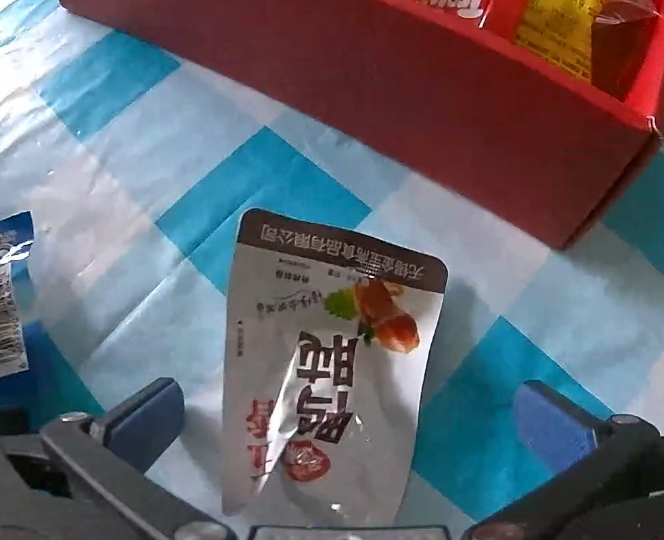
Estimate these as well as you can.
**Tell me how far into the scene the spot at pixel (302, 211) sits, measured from the camera. Measure in cm.**
17.2 cm

**At what distance from the camera does the spot at pixel (482, 48) appear (cm)?**
11.3 cm

**Does the spot at pixel (457, 45) or the spot at pixel (359, 273) sit farther from the camera?**
the spot at pixel (359, 273)

**hey which is further back, the spot at pixel (648, 114) or the spot at pixel (640, 276)**
the spot at pixel (640, 276)

